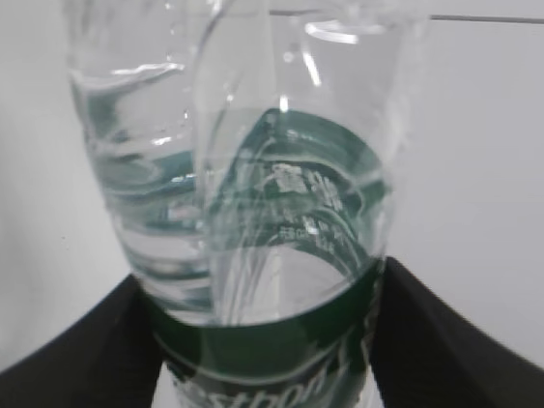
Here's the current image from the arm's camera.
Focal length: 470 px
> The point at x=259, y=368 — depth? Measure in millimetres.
82
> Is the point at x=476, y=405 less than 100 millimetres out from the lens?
Yes
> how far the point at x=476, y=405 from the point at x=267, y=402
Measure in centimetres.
3.9
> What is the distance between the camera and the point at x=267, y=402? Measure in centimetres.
8.9
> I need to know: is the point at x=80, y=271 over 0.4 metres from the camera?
No
